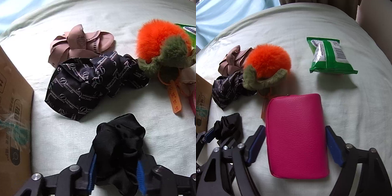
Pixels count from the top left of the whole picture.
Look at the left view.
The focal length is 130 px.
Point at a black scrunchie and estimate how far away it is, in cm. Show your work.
Location: (119, 140)
Endpoints: (93, 150), (141, 157)
Size in the image = √((141 − 93)² + (157 − 150)²) = 49 px
Physical size ≈ 3.7 cm
Depth = focal length × physical size / size in the image = 130 × 3.7 / 49 = 9.8 cm
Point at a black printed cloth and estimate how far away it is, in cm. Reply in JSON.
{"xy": [87, 86], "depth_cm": 12.2}
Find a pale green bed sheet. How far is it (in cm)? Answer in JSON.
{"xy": [158, 8], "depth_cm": 26.4}
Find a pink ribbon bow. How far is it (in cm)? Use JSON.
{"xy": [79, 43], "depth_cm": 16.1}
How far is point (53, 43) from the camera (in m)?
0.170
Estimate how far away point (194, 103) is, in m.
0.119
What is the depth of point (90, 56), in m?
0.174
